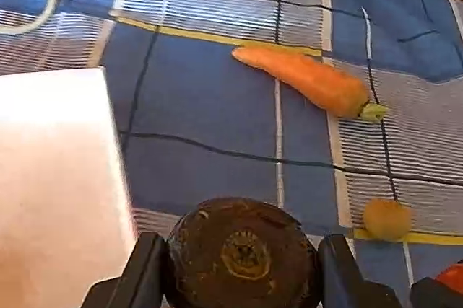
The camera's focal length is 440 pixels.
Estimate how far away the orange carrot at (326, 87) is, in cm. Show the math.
True size: about 11.3 cm
Edge pixels: (244, 46), (384, 116)
Apparent size = sqrt((384 - 244)^2 + (116 - 46)^2) = 157 px
Distance from the camera = focal length * true size / apparent size = 440 * 11.3 / 157 = 31.7 cm
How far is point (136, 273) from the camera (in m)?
0.096
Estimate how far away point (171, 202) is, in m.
0.237
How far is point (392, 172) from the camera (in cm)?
28.2
